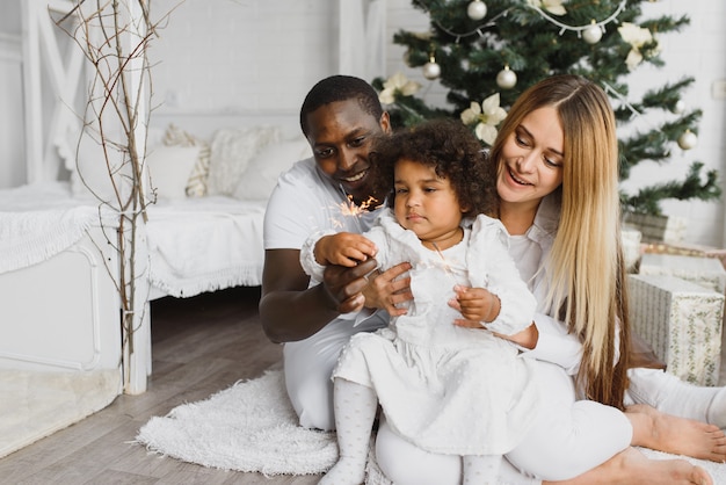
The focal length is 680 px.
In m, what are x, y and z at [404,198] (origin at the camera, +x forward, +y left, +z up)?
(1.28, -0.08, 0.08)

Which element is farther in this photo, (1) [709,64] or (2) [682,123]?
(1) [709,64]

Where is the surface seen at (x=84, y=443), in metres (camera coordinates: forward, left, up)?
(1.58, 0.65, -0.47)

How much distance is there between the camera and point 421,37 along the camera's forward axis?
2.84 meters

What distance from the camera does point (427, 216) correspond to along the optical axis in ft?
4.17

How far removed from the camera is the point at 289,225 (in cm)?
158

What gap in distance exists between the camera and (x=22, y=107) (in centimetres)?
362

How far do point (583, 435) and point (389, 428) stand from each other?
37 centimetres

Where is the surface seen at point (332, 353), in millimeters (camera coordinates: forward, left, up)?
(1595, 73, -262)

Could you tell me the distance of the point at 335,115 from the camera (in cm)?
151

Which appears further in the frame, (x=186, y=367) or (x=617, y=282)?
(x=186, y=367)

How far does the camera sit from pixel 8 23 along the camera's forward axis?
3621 millimetres

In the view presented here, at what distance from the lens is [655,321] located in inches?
81.9

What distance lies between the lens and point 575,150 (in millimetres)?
1419

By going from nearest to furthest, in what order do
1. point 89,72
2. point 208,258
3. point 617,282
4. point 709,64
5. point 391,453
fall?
1. point 391,453
2. point 617,282
3. point 208,258
4. point 89,72
5. point 709,64

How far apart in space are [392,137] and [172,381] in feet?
3.75

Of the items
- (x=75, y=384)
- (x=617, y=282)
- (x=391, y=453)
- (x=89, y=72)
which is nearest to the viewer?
(x=391, y=453)

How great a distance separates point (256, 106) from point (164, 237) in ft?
6.31

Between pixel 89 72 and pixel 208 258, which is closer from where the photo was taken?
pixel 208 258

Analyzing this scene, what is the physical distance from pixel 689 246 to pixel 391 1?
2045mm

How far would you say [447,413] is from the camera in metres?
1.23

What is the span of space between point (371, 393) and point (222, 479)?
1.20ft

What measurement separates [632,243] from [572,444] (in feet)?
5.08
